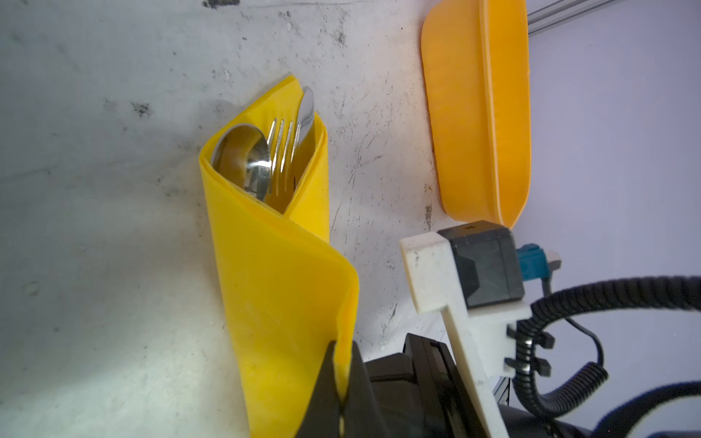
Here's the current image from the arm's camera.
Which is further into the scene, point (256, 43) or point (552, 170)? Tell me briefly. Comparing point (552, 170) and point (256, 43), the more distant object is point (552, 170).
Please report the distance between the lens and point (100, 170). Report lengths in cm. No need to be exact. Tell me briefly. Point (100, 170) lies at roughly 10 centimetres from the camera.
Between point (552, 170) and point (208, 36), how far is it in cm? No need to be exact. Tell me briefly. Point (208, 36) and point (552, 170) are 65 centimetres apart.
